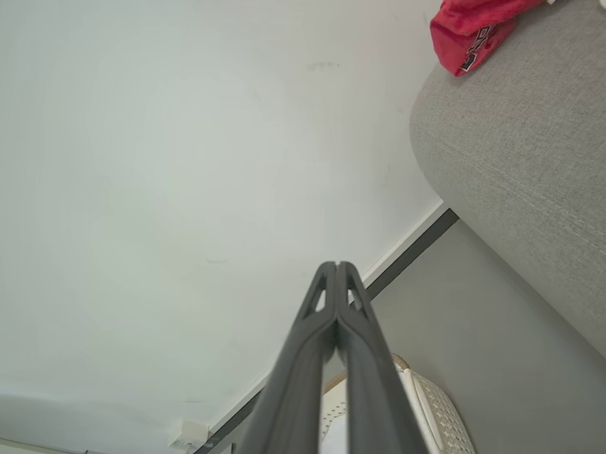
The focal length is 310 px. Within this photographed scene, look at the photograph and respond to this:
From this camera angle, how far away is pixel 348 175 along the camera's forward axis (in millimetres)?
611

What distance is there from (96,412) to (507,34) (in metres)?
1.24

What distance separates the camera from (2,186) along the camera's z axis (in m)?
0.57

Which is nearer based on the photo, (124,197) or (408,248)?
(124,197)

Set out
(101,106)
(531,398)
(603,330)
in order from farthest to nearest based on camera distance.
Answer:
(101,106)
(531,398)
(603,330)

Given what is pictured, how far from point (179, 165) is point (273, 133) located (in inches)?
6.87

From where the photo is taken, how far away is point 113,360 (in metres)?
0.80

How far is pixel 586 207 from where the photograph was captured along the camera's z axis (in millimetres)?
162

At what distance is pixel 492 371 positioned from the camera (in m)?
0.45

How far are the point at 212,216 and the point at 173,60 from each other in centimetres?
26.5

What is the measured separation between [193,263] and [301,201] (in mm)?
268

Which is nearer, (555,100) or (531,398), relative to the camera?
(555,100)

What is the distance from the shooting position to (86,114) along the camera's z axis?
527 mm

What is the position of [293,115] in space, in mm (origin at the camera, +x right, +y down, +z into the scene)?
(-16, -192, 550)

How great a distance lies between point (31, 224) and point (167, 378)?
503mm

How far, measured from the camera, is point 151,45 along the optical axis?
48.9cm

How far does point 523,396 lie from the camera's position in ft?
1.28

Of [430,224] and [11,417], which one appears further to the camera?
[11,417]

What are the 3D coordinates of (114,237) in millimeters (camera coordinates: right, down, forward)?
(-366, 21, 635)

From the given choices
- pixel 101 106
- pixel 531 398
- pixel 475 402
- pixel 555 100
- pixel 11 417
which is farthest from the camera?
pixel 11 417

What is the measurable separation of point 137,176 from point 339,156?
0.36m

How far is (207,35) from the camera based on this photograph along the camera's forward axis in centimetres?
48.7

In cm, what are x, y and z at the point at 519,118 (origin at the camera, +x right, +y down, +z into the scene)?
(16.7, -8.6, 22.4)
